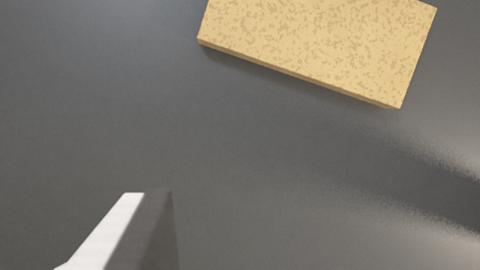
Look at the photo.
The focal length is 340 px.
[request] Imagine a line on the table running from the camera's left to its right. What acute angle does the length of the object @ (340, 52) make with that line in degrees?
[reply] 18°
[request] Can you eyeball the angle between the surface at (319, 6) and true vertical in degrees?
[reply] 90°
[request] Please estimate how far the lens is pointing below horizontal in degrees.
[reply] 83°
